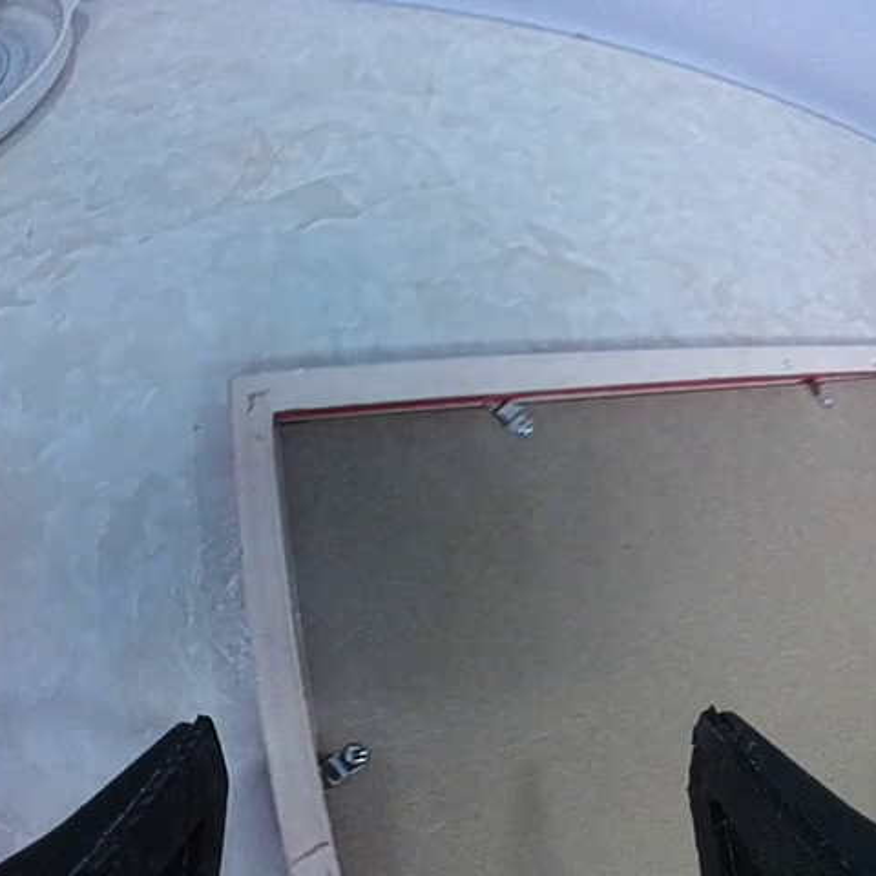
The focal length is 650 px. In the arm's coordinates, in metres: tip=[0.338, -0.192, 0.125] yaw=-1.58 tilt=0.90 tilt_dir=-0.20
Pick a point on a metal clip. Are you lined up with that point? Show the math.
Metal clip: pixel (338, 767)
Where the gripper would land if lowered vertically: (376, 735)
Gap right in the picture ≈ -0.013 m
Gap up in the picture ≈ -0.011 m
Picture right, in the arm's axes = (cos(yaw), sin(yaw)) = (cos(-1.58), sin(-1.58)) = (-0.009, -1.000)
Picture up, in the arm's axes = (-sin(yaw), cos(yaw)) = (1.000, -0.009)
Move = gap right × picture right + gap up × picture up = -0.013 × (-0.009, -1.000) + (-0.011) × (1.000, -0.009) = (-0.011, 0.013) m
Target = tip + move = (0.338, -0.192) + (-0.011, 0.013) = (0.327, -0.179) m
Length of the move = √((-0.011)² + 0.013²) = 0.017 m
Lined up (within 0.02 m)? 0.017 < 0.02, so yes
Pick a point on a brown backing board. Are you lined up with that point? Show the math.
Brown backing board: pixel (528, 610)
Where the gripper would land if lowered vertically: (376, 735)
Gap right in the picture ≈ 0.052 m
Gap up in the picture ≈ 0.041 m
Picture right, in the arm's axes = (cos(yaw), sin(yaw)) = (cos(-1.58), sin(-1.58)) = (-0.009, -1.000)
Picture up, in the arm's axes = (-sin(yaw), cos(yaw)) = (1.000, -0.009)
Move = gap right × picture right + gap up × picture up = 0.052 × (-0.009, -1.000) + 0.041 × (1.000, -0.009) = (0.041, -0.052) m
Target = tip + move = (0.338, -0.192) + (0.041, -0.052) = (0.379, -0.244) m
Length of the move = √(0.041² + (-0.052)²) = 0.066 m
Lined up (within 0.02 m)? 0.066 ≥ 0.02, so no
